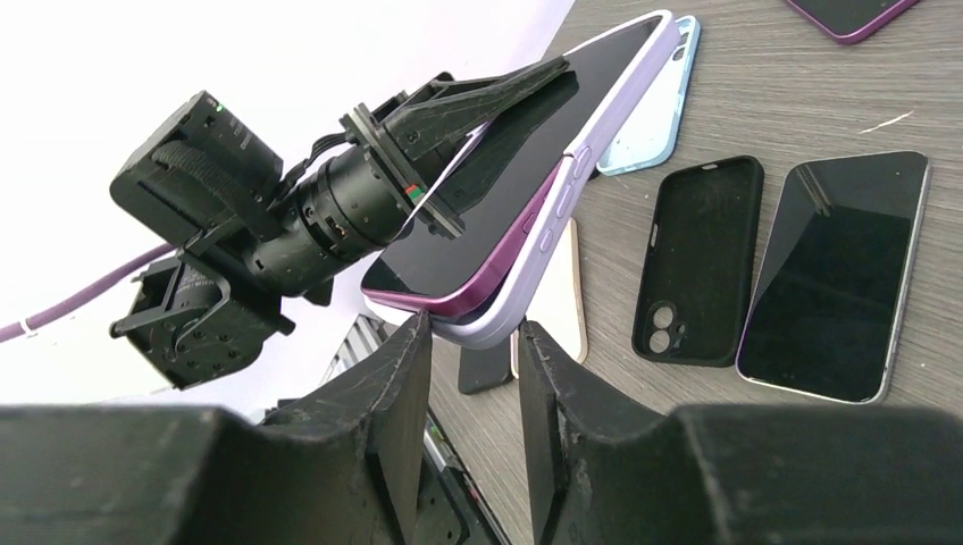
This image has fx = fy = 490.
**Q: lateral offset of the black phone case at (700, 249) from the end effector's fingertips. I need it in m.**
0.155 m to the right.

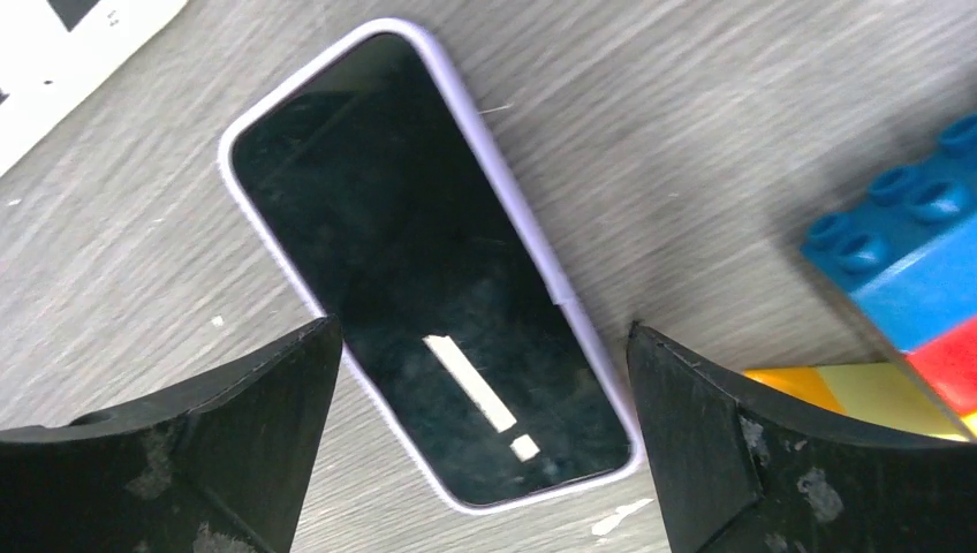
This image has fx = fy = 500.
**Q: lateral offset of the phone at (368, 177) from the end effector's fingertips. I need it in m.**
0.032 m to the left.

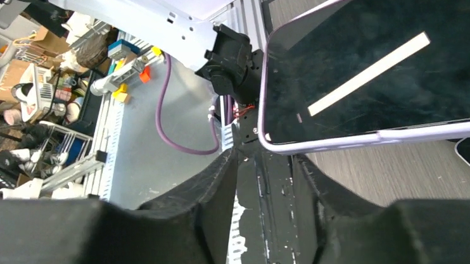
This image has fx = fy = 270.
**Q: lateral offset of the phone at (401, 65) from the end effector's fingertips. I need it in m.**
0.056 m to the right.

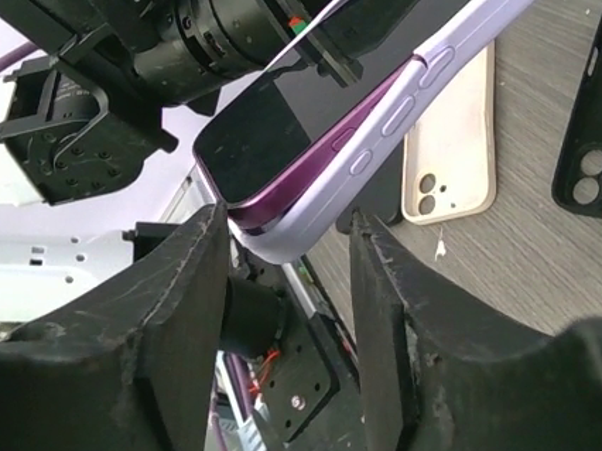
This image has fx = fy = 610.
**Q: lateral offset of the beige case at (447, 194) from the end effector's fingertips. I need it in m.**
0.109 m to the right.

